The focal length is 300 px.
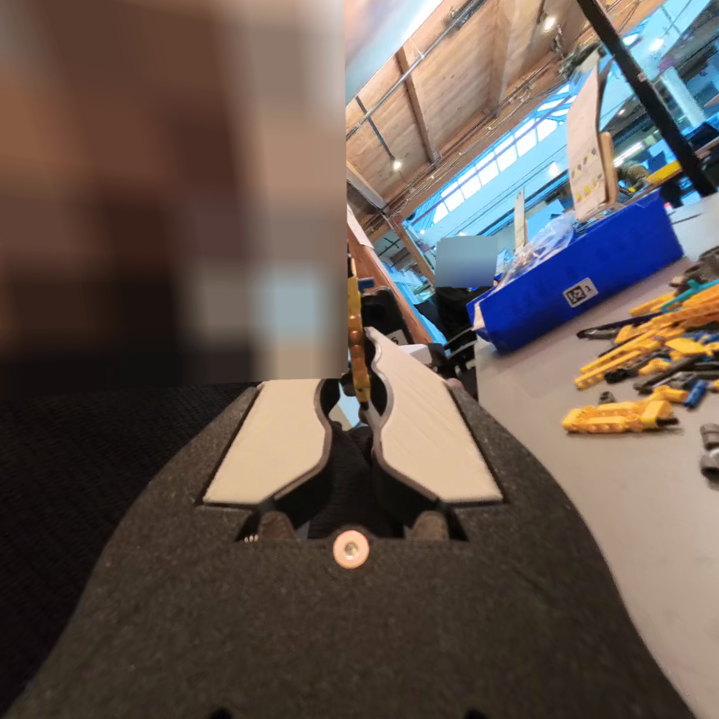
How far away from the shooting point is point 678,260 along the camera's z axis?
1.433 ft

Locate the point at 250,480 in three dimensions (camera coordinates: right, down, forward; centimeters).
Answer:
(-2.4, 2.7, 6.8)

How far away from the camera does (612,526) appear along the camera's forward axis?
0.468 feet

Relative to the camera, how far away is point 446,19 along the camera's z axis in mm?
3269

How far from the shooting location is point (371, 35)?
6.485 ft

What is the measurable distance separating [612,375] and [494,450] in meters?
0.25

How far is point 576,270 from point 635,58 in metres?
7.65

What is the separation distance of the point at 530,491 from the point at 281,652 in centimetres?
5.5

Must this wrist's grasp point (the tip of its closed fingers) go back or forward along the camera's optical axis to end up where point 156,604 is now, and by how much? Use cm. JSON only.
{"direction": "back", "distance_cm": 10.7}

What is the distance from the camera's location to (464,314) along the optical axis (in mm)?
2434

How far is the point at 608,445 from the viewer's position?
0.19m

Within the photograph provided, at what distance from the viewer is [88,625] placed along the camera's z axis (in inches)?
1.83

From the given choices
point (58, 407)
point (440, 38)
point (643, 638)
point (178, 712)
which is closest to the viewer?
point (178, 712)

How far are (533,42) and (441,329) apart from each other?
527.2 cm

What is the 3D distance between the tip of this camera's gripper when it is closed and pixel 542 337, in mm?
451

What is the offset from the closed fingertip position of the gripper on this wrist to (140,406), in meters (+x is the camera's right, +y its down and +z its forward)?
(-0.153, 0.048, 0.059)

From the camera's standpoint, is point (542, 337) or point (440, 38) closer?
point (542, 337)

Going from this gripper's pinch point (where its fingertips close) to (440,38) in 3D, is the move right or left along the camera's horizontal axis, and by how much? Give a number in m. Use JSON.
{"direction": "right", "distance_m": 0.769}

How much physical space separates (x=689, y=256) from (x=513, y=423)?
15.72 inches

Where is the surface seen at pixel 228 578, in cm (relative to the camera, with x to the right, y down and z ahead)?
(-2.1, 3.5, 4.9)

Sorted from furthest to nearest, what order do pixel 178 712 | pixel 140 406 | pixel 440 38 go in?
pixel 440 38
pixel 140 406
pixel 178 712

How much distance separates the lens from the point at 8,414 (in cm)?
16.4

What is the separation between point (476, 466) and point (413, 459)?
1.5 centimetres

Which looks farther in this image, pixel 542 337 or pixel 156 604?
pixel 542 337

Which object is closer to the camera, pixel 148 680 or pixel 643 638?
pixel 148 680

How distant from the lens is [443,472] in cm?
7.0

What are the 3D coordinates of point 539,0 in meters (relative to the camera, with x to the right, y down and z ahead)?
(2.294, -4.586, 3.854)
